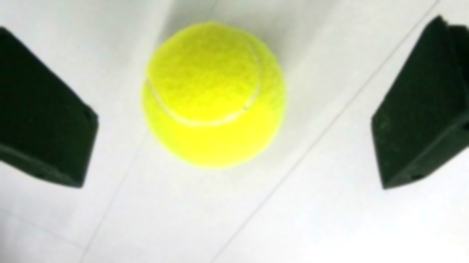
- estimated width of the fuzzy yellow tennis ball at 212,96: 0.062 m
